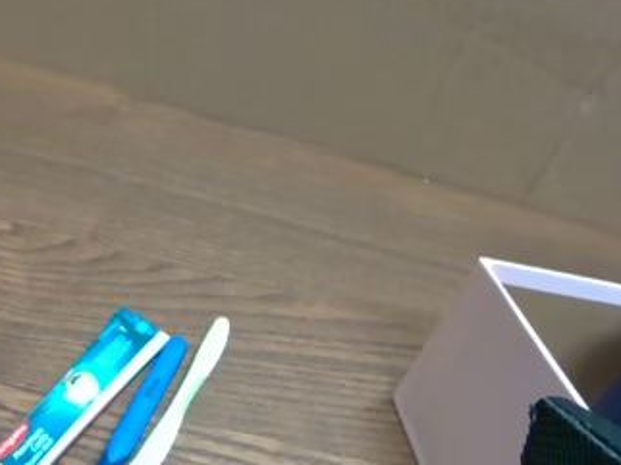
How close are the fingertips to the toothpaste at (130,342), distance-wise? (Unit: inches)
Approximately 9.1 inches.
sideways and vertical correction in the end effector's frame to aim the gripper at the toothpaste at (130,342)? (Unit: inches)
1.9 inches left, 5.3 inches down.
